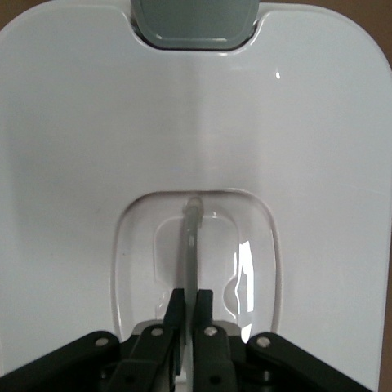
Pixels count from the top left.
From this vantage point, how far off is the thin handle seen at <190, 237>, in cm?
The thin handle seen at <190, 237> sits about 17.2 cm away.
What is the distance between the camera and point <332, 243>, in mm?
The depth is 182 mm.
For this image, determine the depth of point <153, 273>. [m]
Estimated at 0.190 m.
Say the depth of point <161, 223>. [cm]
Roughly 18.5 cm.
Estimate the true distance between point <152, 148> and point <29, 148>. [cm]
Around 6.6 cm, point to point.
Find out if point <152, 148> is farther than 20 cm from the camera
no
